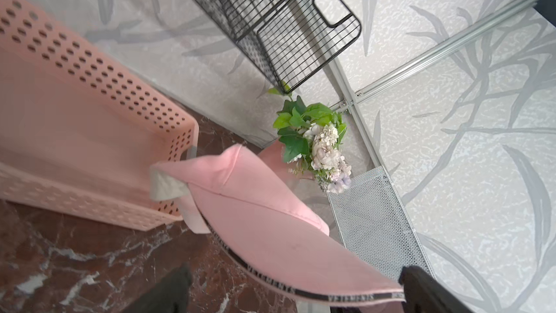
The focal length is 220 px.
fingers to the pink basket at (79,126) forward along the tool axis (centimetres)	26
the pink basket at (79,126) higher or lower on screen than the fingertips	higher
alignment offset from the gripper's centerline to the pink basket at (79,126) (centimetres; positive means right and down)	-33, 3
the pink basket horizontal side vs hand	left
